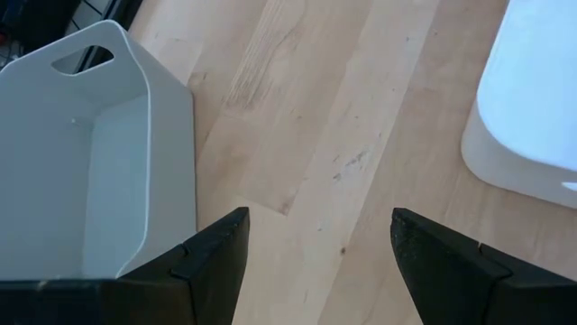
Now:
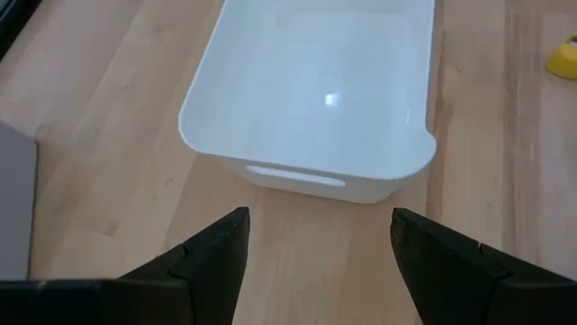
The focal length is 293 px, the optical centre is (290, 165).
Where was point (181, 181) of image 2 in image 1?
[373, 162]
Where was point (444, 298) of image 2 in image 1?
on the gripper
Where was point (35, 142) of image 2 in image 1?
[191, 92]
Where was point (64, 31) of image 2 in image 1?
out of view
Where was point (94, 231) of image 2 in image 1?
[264, 205]
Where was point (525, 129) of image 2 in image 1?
out of view
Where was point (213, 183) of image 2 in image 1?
[419, 170]
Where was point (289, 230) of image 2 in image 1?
[542, 253]
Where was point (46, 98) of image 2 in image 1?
[196, 42]
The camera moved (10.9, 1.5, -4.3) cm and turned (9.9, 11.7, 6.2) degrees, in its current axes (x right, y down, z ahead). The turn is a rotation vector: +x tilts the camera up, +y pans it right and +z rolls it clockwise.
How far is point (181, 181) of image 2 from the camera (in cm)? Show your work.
Match in image 1: (373, 162)
Lens distortion: small
Without the rotation = (373, 162) rotated by (-9.9, -11.7, -6.2) degrees = (314, 207)
Shift in x = 314 − 181 = 133 px
Pixels from centre = 314 − 290 = 24 px
Depth = (focal length × move right − pixels from centre × move ahead) / shift = (293 × 10.9 − 24 × (-4.3)) / 133 = (3193.7 − (-103.2)) / 133 = 3296.9 / 133 = 24.8 cm
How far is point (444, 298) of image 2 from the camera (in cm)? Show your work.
Match in image 1: it moves with the camera, so can't triangulate
Depth by eye ≈ 7.4 cm
